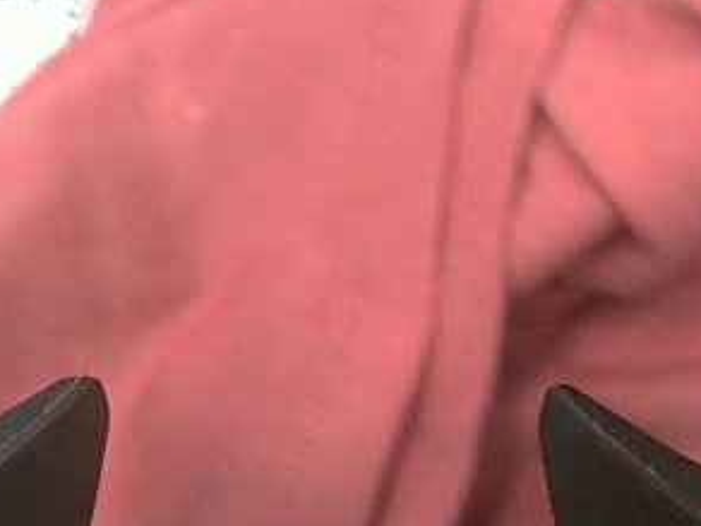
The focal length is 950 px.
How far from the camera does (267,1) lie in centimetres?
16.8

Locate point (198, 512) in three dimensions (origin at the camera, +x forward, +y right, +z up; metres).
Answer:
(0.151, -0.025, -0.040)

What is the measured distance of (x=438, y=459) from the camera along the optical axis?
0.144m

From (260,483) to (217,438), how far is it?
1.0 centimetres

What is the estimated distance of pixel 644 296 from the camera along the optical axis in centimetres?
15.4

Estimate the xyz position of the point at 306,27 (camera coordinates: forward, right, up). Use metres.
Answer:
(0.163, -0.008, 0.040)

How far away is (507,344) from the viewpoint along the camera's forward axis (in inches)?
6.16

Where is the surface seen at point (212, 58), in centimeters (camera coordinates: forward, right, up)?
(16.7, -2.5, 3.6)

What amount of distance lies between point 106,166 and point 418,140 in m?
0.056

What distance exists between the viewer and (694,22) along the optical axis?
0.452 feet

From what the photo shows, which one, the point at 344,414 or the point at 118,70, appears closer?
the point at 344,414

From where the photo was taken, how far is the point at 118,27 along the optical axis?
0.184 metres

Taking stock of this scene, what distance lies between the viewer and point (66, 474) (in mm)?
128

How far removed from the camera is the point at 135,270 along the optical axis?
16.5cm

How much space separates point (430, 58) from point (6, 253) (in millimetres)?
81

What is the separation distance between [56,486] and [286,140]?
6.9 cm

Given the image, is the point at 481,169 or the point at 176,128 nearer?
the point at 481,169

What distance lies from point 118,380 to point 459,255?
2.54 inches

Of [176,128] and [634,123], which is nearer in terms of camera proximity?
[634,123]

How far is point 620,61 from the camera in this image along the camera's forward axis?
0.464ft
